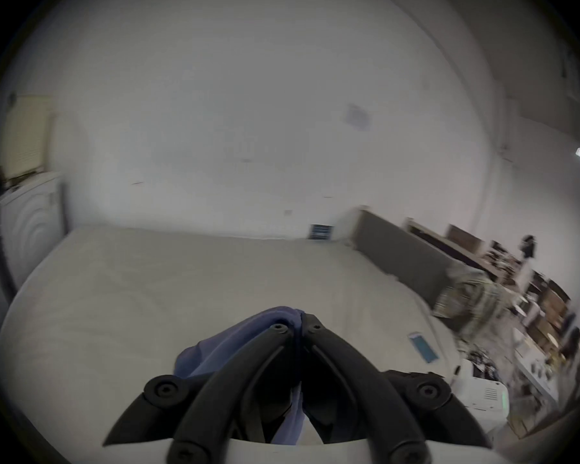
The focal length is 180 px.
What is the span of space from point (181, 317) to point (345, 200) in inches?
50.28

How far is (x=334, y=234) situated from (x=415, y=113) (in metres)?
1.43

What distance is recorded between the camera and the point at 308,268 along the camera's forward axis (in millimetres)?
951

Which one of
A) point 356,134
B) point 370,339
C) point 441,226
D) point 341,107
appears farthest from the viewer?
point 441,226

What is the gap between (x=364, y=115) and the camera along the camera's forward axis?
1.11m

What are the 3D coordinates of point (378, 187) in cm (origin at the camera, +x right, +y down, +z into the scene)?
(75.4, -38.7, 142.7)

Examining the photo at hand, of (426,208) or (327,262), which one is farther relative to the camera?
(426,208)

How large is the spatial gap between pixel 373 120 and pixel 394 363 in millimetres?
1505

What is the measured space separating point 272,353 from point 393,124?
1732 mm

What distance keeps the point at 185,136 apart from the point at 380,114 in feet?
4.53

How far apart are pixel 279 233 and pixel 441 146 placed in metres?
2.09

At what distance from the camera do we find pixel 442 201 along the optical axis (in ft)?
5.87

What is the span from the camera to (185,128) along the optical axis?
80.2cm

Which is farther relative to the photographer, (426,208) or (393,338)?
(426,208)

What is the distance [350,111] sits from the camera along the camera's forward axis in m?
1.07

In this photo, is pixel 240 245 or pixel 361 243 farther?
pixel 361 243

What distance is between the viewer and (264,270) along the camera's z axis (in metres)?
0.84

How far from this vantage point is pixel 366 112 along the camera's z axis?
1.10 meters

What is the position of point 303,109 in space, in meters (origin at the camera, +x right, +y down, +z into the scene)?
(0.077, -0.756, 0.975)

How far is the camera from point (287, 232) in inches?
50.95

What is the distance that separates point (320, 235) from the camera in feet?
4.63

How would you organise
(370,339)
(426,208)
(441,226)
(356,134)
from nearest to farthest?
(370,339) < (356,134) < (426,208) < (441,226)

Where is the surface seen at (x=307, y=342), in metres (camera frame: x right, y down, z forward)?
(0.008, 0.055, 0.080)
